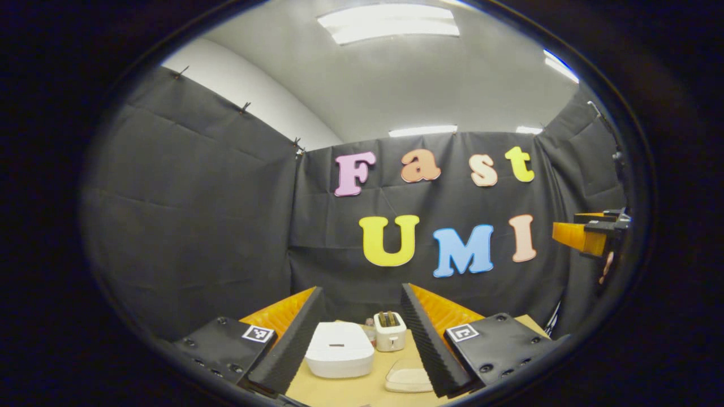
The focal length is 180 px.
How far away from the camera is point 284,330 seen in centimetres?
7.3

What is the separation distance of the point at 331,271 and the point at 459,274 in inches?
30.24

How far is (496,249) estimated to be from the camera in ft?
2.48

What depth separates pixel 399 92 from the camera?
1967 millimetres

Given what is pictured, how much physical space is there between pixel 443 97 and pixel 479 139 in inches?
57.29

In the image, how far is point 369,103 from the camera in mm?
2269

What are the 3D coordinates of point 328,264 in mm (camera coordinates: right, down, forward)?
(-216, 416, 1084)

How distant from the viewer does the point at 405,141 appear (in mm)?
1164

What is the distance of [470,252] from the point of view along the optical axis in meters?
0.83

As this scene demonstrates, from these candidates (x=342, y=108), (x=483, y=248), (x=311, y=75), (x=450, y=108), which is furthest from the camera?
(x=342, y=108)

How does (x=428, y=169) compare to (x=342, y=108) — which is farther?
(x=342, y=108)

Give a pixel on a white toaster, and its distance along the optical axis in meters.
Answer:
[389, 331], 0.599 meters

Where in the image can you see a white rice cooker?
(337, 349)

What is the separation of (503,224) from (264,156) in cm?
158.8

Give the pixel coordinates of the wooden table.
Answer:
(345,390)

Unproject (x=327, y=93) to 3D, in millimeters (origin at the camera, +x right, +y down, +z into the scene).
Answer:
(-502, -1869, 2111)

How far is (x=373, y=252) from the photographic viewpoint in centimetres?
101.8

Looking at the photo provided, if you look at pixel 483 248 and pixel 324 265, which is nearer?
pixel 483 248

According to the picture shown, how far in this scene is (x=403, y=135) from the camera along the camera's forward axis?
1.19 m

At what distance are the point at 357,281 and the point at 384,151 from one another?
986 millimetres
